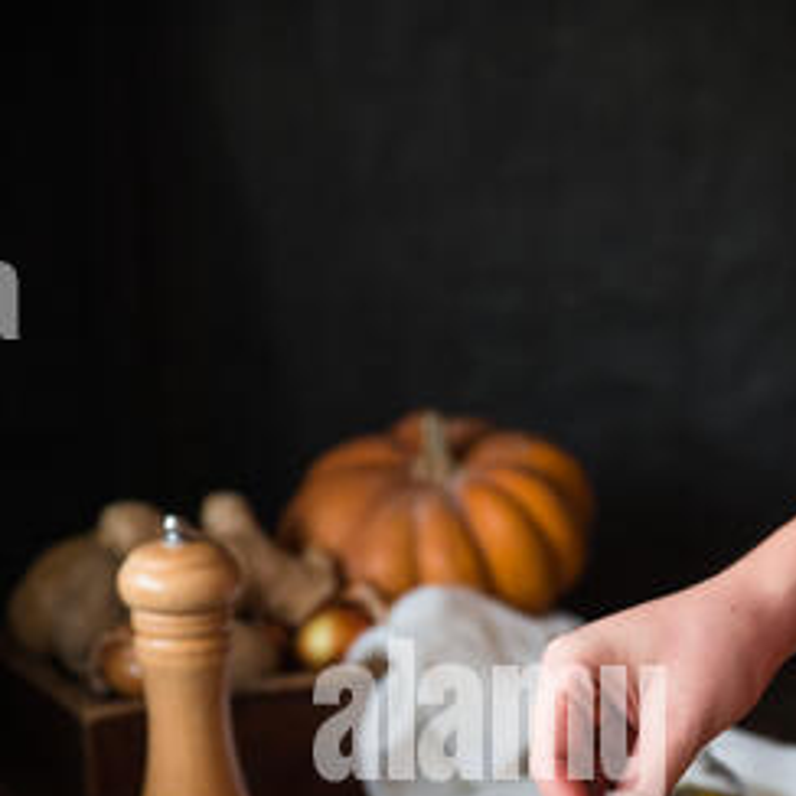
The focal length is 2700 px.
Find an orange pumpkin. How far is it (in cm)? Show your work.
Position in the image: (448, 510)
Edge pixels: (295, 497), (588, 520)
Size in the image = √((588 - 295)² + (520 - 497)²) = 294 px
Real size ≈ 19.2 cm
Depth = focal length · real size / size in the image = 2700 · 19.2 / 294 = 176.3 cm
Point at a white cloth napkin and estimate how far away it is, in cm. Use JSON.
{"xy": [784, 778], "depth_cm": 147.7}
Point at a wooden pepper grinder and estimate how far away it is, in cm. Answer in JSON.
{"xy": [187, 673], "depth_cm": 134.5}
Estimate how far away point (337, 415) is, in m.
1.983
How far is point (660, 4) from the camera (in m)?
1.911
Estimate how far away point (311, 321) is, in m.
1.955
